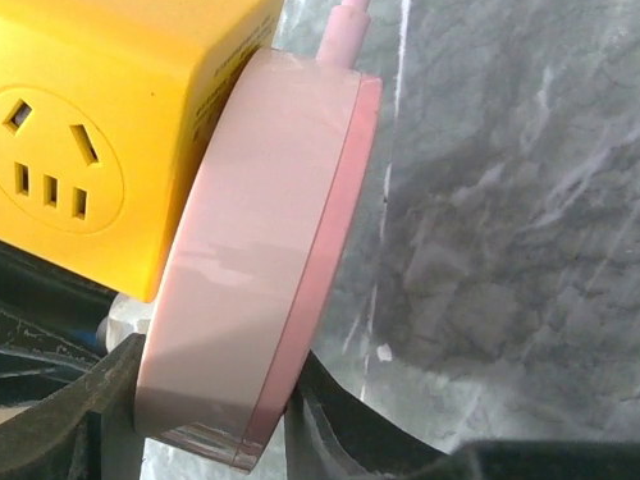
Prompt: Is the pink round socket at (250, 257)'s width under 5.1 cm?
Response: Yes.

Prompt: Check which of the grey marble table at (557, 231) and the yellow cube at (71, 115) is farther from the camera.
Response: The grey marble table.

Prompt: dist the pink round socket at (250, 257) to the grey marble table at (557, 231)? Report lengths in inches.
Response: About 3.1 in.

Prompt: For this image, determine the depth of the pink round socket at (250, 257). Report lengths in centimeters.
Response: About 9.8 cm.

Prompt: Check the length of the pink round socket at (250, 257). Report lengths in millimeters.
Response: About 83 mm.

